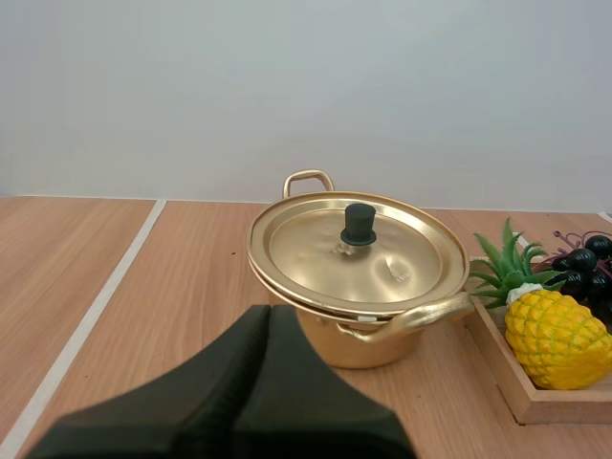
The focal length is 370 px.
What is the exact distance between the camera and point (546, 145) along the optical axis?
0.470m

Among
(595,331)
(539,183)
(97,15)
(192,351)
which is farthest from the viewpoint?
(539,183)

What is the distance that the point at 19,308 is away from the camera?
0.304 metres

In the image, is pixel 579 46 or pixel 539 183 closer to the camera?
pixel 579 46

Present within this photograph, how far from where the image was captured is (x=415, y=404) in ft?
0.826

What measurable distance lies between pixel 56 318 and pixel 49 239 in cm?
13.5

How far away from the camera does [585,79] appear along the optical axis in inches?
16.82

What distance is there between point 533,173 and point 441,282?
0.331 metres

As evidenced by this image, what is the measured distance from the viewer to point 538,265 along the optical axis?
1.193ft

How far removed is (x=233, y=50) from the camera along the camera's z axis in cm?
39.3

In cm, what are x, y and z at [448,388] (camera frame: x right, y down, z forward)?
(9.7, 11.5, 26.4)

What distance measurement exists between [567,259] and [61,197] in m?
0.571

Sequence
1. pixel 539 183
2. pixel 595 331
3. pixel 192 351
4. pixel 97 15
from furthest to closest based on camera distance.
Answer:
pixel 539 183 → pixel 97 15 → pixel 192 351 → pixel 595 331

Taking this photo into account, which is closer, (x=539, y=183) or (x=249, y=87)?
(x=249, y=87)

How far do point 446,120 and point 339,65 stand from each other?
5.73 inches

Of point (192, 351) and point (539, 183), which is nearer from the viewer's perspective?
point (192, 351)

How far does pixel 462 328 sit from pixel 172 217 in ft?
1.108

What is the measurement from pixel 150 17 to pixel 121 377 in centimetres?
34.0

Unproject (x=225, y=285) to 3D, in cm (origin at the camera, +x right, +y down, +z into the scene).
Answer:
(-8.2, 5.3, 34.6)

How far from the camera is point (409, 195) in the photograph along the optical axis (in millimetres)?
499

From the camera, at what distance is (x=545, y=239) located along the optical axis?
458 millimetres

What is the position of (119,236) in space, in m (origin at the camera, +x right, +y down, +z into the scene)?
(-0.211, 0.009, 0.403)

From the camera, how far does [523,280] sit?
0.287 m
